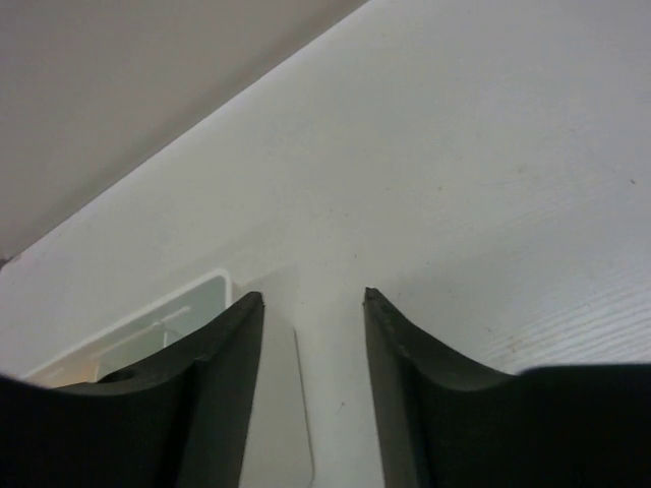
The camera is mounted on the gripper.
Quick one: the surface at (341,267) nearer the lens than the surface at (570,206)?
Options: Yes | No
No

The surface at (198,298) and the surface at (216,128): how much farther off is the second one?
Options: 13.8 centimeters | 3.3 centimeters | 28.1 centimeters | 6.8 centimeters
28.1 centimeters

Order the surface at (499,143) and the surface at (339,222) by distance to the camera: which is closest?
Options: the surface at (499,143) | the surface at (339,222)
the surface at (499,143)

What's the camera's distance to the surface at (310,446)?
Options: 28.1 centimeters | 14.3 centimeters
28.1 centimeters

